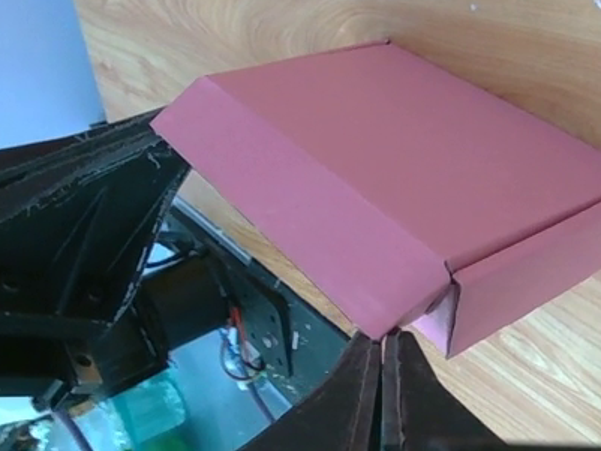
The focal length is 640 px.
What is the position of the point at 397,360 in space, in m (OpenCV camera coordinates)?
(0.018, 0.024, 0.113)

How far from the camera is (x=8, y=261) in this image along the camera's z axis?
216 mm

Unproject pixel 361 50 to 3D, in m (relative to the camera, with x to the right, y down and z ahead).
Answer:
(0.024, -0.065, 0.241)

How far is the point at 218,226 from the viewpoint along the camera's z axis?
519 millimetres

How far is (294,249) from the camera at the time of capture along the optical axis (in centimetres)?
15.6

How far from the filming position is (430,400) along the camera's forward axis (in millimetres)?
94

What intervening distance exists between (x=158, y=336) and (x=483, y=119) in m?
0.35

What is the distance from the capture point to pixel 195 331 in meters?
0.51

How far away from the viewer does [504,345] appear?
0.846 ft

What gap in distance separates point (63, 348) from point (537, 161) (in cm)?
17.0

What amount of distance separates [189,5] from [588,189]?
30.9cm

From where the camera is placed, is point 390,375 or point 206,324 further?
point 206,324

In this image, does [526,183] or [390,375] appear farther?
[526,183]

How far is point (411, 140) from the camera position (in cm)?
18.5

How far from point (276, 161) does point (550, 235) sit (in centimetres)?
7.5

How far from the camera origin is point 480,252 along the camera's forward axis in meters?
0.14

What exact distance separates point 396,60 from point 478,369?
0.14 m

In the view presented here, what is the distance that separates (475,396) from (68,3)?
572 millimetres

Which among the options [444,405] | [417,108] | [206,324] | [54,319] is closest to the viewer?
[444,405]

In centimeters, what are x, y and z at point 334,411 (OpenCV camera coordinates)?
(0.5, 2.7, 9.1)

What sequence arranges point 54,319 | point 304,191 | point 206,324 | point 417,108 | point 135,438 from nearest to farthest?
1. point 304,191
2. point 417,108
3. point 54,319
4. point 206,324
5. point 135,438

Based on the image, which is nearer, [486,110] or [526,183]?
[526,183]

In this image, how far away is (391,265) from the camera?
144 mm
